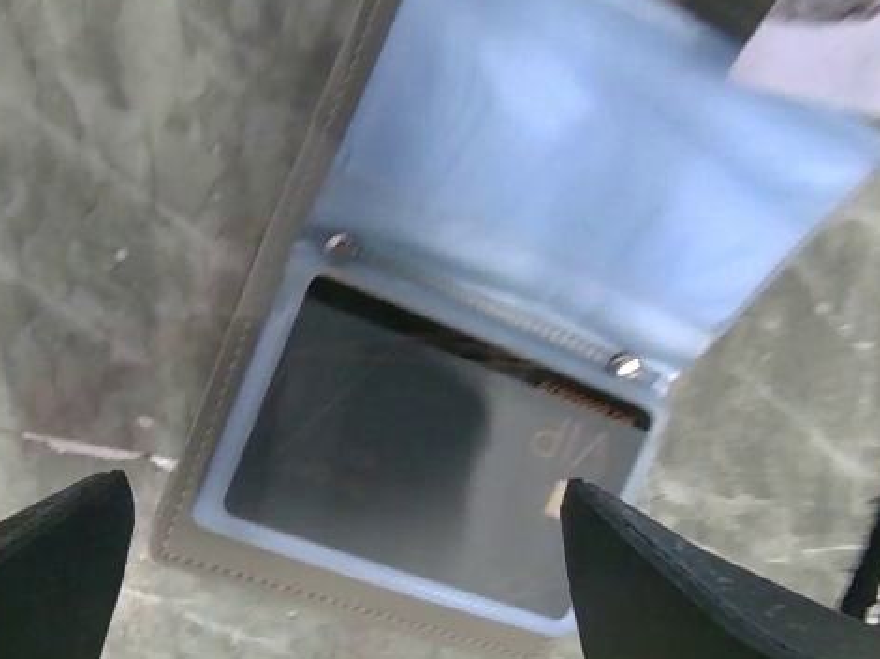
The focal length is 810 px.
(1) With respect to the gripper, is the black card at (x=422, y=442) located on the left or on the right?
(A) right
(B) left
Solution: A
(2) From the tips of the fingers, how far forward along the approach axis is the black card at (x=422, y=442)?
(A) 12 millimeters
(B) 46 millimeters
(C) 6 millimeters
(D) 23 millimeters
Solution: D
